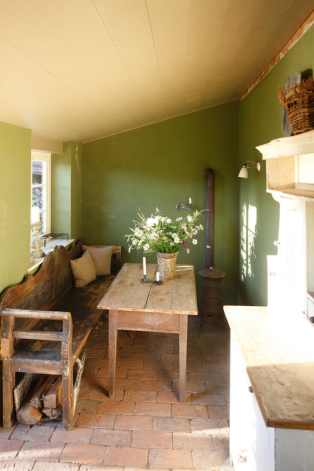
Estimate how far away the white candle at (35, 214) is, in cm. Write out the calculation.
Endpoints: (35, 206), (35, 222)
Actual span: about 21.6 cm
Apparent span = 222 - 206 = 16 px
Focal length: about 330 px
Distance = focal length * actual span / apparent span = 330 * 21.6 / 16 = 445.5 cm
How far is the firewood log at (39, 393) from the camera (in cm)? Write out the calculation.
Endpoints: (49, 375), (34, 407)
Actual span: about 32.8 cm
Apparent span = sqrt((49 - 34)^2 + (407 - 375)^2) = 35 px
Distance = focal length * actual span / apparent span = 330 * 32.8 / 35 = 309.3 cm
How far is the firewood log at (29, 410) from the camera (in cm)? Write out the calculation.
Endpoints: (32, 392), (16, 417)
Actual span: about 25.9 cm
Apparent span = sqrt((32 - 16)^2 + (417 - 392)^2) = 30 px
Distance = focal length * actual span / apparent span = 330 * 25.9 / 30 = 284.9 cm
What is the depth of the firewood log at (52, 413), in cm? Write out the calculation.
Endpoints: (42, 411), (62, 410)
Actual span: about 18.0 cm
Apparent span = sqrt((62 - 42)^2 + (411 - 410)^2) = 20 px
Distance = focal length * actual span / apparent span = 330 * 18.0 / 20 = 297.0 cm
